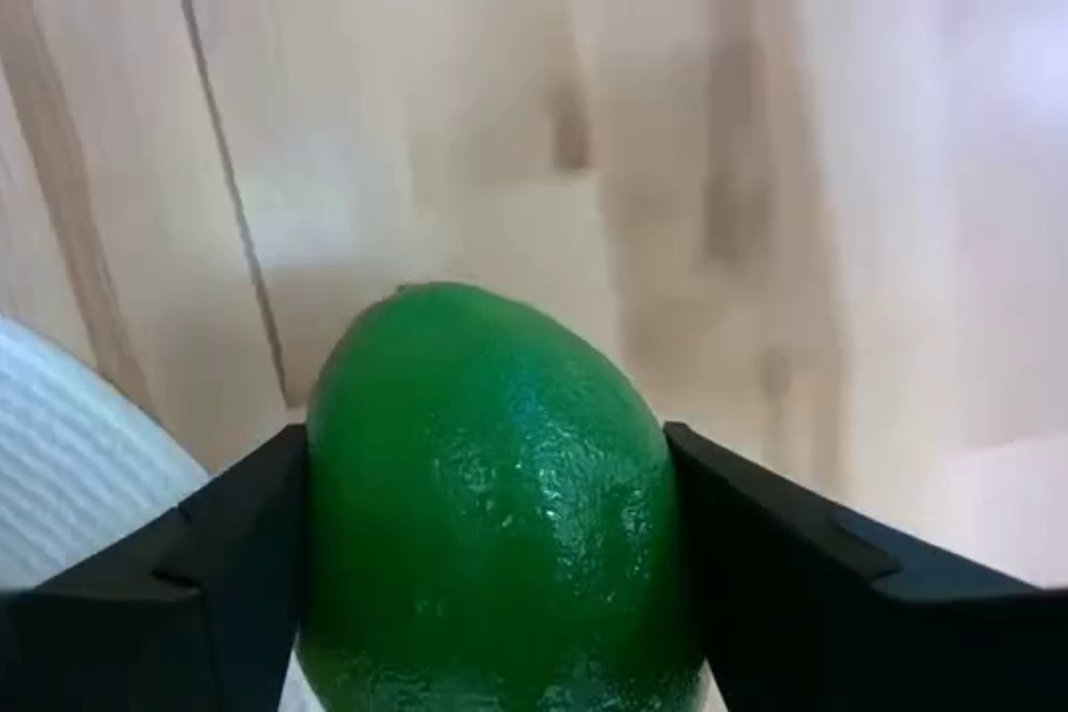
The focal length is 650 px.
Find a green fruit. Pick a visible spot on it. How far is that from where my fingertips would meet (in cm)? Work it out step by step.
Where the fingertips would meet: pixel (506, 465), depth ≈ 10.9 cm
Green fruit: pixel (499, 602), depth ≈ 7.5 cm
Ahead = object depth - fingertip depth = 7.5 - 10.9 = -3.4 cm
Right of the fingertips ≈ -0.4 cm
Down from the fingertips ≈ 1.0 cm
Straight-line distance = √(ahead² + right² + down²) = √((-3.4)² + (-0.4)² + 1.0²) = 3.6 cm
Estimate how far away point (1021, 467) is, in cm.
14.0
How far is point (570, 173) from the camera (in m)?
0.122
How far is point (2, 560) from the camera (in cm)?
11.7
